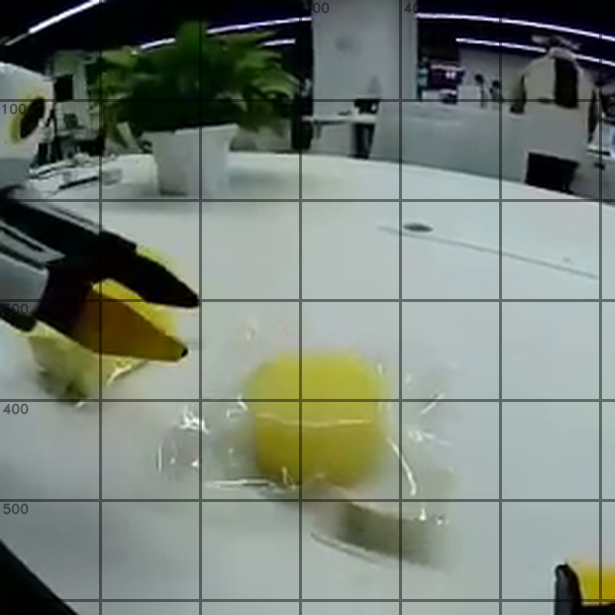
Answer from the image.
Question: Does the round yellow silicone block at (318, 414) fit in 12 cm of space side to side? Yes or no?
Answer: Yes.

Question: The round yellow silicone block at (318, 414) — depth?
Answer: 23 cm.

